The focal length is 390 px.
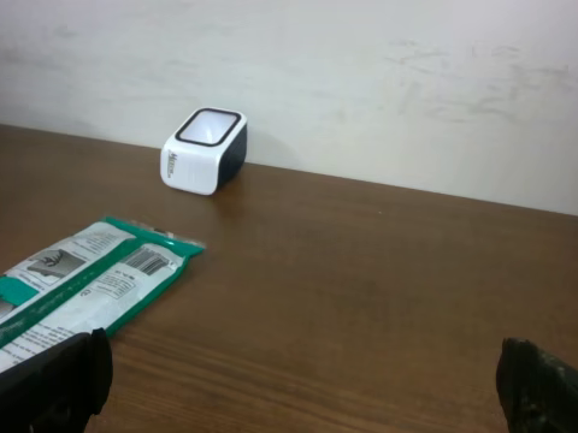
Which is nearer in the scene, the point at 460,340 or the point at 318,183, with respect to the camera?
the point at 460,340

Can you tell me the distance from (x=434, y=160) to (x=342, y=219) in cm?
18.4

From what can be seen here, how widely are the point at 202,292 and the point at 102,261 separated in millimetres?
98

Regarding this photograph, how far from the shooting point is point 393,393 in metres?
0.28

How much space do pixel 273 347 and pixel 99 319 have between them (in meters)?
0.14

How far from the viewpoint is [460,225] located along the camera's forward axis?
0.51 meters

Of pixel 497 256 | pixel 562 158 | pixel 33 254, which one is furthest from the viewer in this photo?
pixel 562 158

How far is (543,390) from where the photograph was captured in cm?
7.7

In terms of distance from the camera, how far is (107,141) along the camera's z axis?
703mm

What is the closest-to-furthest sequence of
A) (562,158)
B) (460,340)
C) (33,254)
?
(460,340) → (33,254) → (562,158)

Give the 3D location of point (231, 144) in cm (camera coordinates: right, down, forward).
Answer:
(-7.8, -9.9, 53.9)

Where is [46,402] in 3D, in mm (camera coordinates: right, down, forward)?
(-47, 36, 76)

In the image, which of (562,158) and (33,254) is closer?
(33,254)

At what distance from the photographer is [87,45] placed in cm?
63.4

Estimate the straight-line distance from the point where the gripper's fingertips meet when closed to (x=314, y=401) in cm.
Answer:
20.6

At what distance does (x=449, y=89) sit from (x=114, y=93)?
1.745ft

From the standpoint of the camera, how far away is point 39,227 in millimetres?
445

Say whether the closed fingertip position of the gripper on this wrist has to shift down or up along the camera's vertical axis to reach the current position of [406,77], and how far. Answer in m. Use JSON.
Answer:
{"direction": "up", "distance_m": 0.227}

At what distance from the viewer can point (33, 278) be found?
341 mm

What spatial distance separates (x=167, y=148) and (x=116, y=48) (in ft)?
0.74

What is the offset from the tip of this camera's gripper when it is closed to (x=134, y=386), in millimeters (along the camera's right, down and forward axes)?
(-111, 86, 182)

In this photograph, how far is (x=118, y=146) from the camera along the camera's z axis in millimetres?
683

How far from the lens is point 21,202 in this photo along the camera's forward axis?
49.1 cm

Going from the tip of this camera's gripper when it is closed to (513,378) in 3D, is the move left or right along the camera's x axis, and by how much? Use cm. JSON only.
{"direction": "right", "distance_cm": 5.0}

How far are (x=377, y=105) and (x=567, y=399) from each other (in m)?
0.54

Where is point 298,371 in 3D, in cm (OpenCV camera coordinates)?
(0.7, 11.8, 29.8)

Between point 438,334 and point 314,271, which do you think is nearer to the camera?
point 438,334
